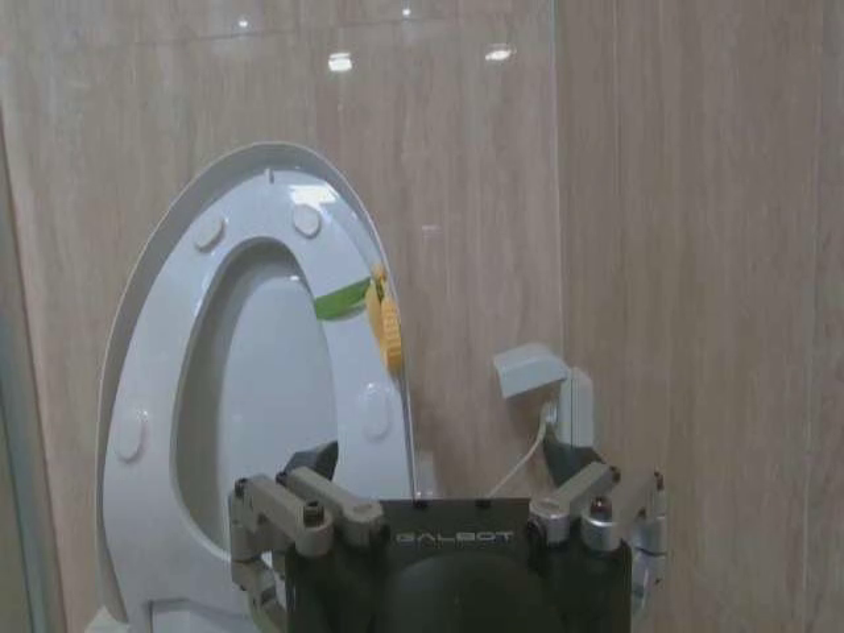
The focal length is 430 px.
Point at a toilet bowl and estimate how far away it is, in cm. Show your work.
Location: (230, 376)
Opposite edges: (100, 388), (405, 388)
Apparent size = 405 − 100 = 305 px
Real size ≈ 37.8 cm
Depth = focal length × real size ÷ apparent size = 430 × 37.8 ÷ 305 = 53.3 cm
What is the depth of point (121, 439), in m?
0.513
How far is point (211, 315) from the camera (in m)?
0.557
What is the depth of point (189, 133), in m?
0.815
